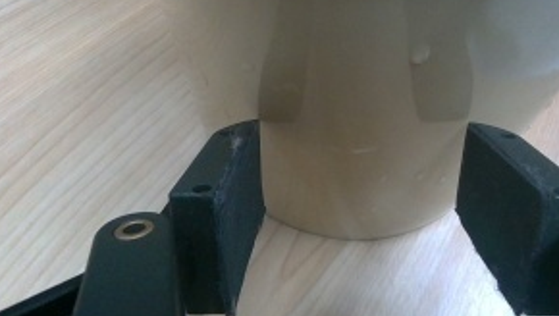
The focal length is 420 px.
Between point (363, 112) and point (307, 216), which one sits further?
point (307, 216)

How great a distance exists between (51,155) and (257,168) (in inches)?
5.07

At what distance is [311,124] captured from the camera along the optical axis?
0.10 m

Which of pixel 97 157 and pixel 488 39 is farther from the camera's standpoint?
pixel 97 157

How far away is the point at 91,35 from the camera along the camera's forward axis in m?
0.23

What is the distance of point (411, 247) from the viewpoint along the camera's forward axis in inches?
6.36

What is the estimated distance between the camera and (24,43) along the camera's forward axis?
0.749 feet

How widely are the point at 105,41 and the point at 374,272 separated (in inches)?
7.04

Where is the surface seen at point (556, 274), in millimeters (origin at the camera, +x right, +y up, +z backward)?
(51, -21, -72)

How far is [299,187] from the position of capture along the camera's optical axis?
133 millimetres

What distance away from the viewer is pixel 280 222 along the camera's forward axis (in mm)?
170

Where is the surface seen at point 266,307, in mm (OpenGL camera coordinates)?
(-4, -53, -153)

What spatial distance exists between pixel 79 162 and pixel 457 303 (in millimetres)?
164

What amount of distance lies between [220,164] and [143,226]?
0.72 inches

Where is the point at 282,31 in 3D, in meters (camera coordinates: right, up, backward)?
(0.001, 0.028, -0.092)

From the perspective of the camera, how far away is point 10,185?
185mm

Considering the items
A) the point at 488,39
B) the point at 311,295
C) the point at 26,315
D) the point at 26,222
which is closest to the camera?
the point at 26,315

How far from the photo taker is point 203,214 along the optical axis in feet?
0.24

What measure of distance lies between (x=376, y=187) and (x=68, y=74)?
0.545ft

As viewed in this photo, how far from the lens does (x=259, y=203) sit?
104mm

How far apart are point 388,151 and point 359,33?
43 mm

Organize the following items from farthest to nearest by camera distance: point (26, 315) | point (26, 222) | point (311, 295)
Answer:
point (26, 222)
point (311, 295)
point (26, 315)

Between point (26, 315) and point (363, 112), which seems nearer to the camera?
point (26, 315)
